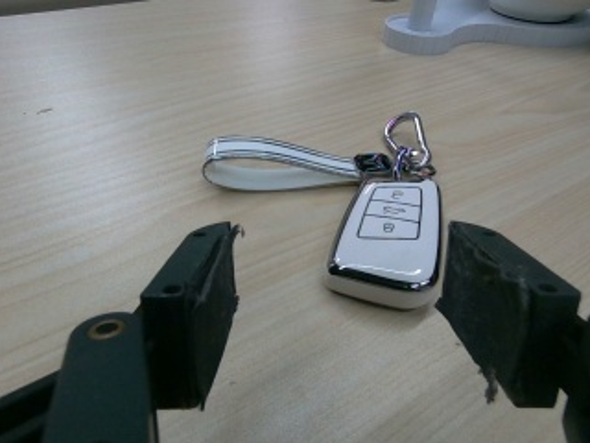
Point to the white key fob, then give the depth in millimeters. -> (388, 242), 147 millimeters
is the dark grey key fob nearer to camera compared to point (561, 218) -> This image doesn't seem to have a dark grey key fob in it.
